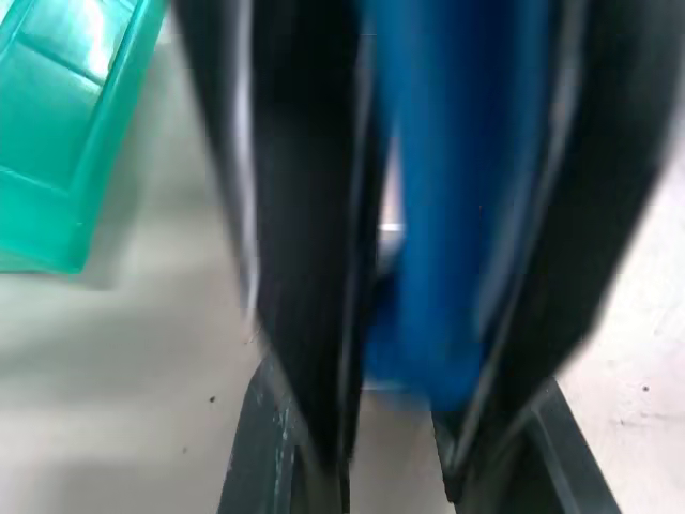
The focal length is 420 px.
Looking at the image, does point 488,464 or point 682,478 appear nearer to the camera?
point 488,464

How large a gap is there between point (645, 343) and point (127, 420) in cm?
12.3

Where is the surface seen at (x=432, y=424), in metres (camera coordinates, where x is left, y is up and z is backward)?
(-0.015, -0.027, -0.069)

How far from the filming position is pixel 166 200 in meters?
0.125

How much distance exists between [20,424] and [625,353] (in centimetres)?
14.5

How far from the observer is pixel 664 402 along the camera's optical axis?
92 mm

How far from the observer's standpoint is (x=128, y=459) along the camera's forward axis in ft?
0.308

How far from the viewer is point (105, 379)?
0.338 feet

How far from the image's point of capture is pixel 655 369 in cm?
9.4

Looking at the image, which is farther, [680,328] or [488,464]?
[680,328]

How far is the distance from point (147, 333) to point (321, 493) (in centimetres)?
6.7

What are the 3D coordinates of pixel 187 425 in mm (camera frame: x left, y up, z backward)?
(35, -38, -96)

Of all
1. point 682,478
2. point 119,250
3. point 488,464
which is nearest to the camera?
point 488,464

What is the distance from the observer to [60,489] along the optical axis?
0.093 meters

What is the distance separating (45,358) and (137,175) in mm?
58

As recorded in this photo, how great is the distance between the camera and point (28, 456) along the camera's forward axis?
0.097 meters

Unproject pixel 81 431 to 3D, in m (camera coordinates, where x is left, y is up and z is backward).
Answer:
(0.061, -0.041, -0.098)

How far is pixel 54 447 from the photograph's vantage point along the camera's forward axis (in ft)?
0.318

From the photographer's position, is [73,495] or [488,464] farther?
[73,495]

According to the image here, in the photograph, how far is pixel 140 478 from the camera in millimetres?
92

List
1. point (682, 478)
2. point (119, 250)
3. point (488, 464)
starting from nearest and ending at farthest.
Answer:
1. point (488, 464)
2. point (682, 478)
3. point (119, 250)

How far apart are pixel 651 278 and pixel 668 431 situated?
1.40 inches
